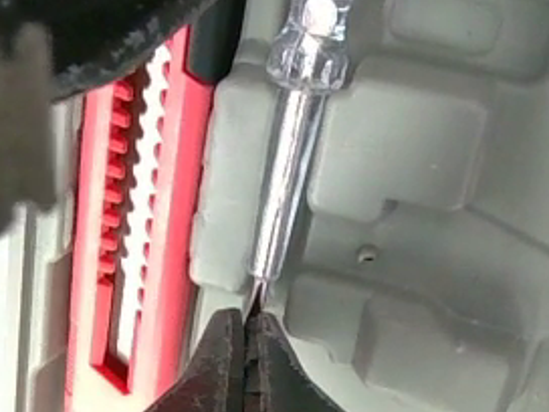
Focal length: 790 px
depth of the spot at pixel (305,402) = 9.9 centimeters
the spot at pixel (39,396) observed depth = 16.5 centimeters
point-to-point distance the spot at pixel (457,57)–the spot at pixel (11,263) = 9.2 centimeters
